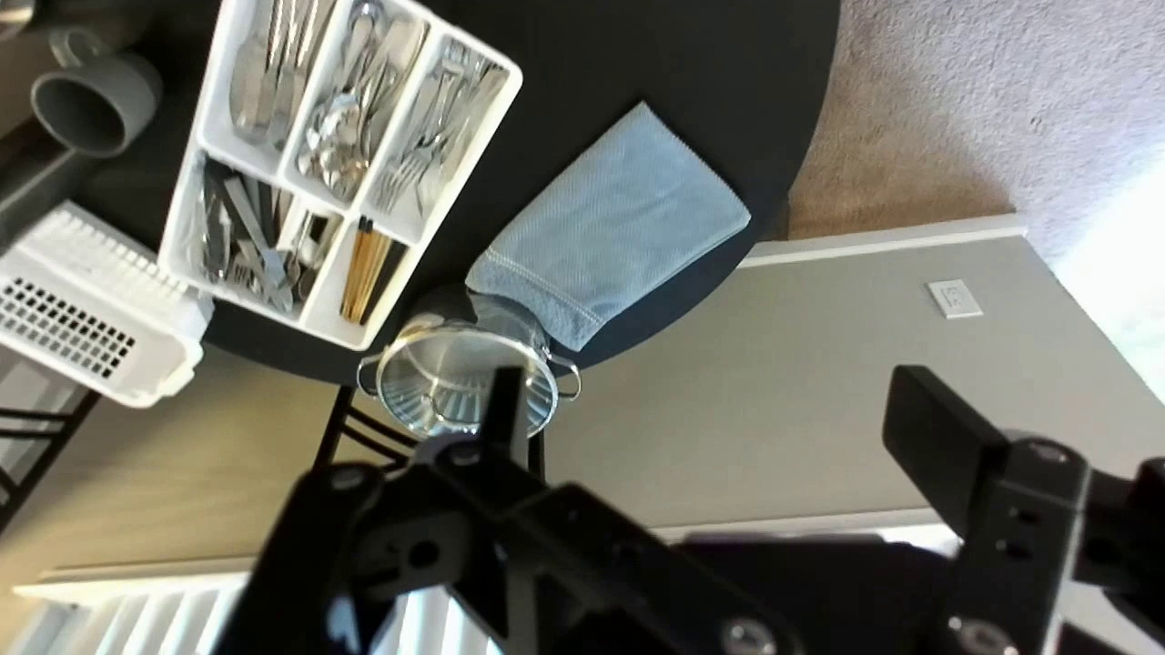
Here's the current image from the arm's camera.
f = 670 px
Input: How far does the white cutlery tray at [260, 162] lie from the point of view of this shot? A rough figure will do. Tell me briefly.
Output: Maybe 31 in.
Input: how long is the thing, the grey-blue cloth at [637, 210]
A rough figure will do. Answer in a sentence.
Output: It comes to about 12 in.
